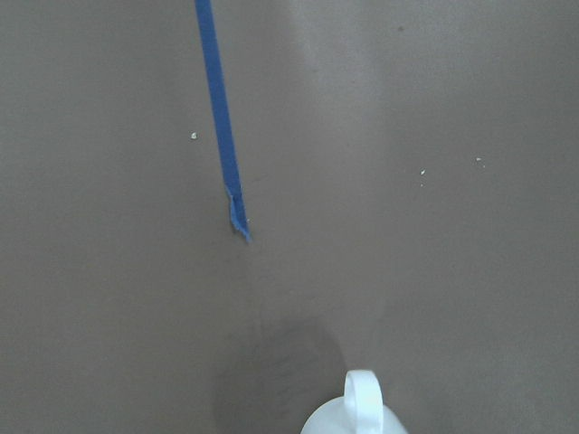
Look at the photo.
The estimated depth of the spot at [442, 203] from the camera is 0.258 m.
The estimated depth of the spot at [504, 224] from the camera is 0.258 m.
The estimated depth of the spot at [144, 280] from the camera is 0.252 m.
